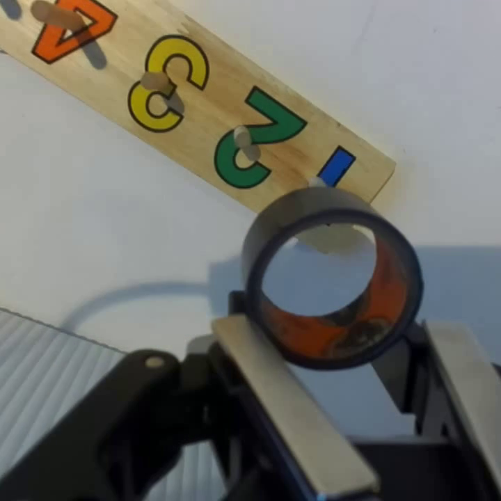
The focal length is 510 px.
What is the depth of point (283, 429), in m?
0.086
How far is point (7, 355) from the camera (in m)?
0.230
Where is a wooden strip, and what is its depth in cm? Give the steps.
Position in the image: (138, 39)
Edge pixels: (131, 132), (200, 25)
Size in pixels = √((200 − 131)² + (132 − 25)²) = 127 px
True size ≈ 5.3 cm
Distance from the camera = focal length × true size ÷ size in pixels = 510 × 5.3 ÷ 127 = 21.3 cm
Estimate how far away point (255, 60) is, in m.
0.223
